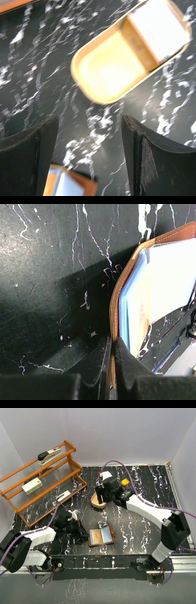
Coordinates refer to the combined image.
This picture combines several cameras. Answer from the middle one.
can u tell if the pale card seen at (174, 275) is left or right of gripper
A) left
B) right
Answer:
B
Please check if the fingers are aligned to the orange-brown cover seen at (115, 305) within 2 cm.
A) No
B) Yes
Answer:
A
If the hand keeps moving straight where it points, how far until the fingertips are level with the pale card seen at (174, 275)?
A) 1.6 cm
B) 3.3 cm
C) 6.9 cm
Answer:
C
